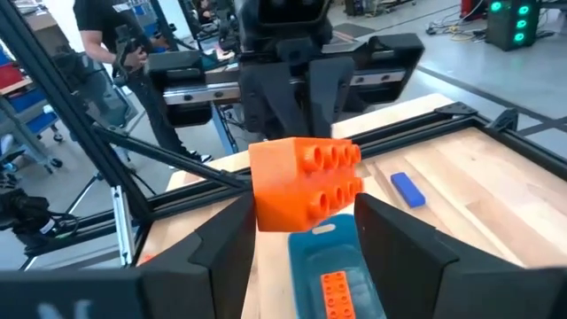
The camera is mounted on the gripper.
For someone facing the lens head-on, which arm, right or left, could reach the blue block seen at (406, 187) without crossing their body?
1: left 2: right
1
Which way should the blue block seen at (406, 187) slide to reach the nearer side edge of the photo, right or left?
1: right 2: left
1
